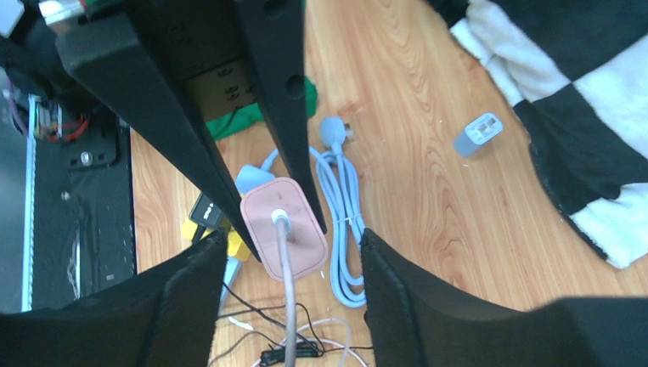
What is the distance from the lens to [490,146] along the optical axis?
0.463 m

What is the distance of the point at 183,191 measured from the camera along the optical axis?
0.439 m

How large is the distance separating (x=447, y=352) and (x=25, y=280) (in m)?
0.509

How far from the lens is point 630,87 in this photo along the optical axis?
35.0cm

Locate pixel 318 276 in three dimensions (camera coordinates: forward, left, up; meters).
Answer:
(0.414, 0.006, -0.106)

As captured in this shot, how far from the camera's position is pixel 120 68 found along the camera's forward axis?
0.100 meters

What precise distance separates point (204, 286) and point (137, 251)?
35.8 centimetres

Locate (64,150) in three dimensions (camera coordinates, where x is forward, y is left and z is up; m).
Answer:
(0.441, 0.326, 0.041)

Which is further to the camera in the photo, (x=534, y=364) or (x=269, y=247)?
(x=269, y=247)

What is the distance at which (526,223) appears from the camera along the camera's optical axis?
436mm

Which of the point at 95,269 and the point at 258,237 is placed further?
the point at 95,269

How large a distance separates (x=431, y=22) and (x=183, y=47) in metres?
0.471

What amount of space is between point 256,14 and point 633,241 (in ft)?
1.600

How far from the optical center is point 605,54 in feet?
1.161

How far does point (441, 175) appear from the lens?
0.451 m

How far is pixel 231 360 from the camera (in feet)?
1.269

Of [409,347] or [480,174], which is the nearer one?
[409,347]
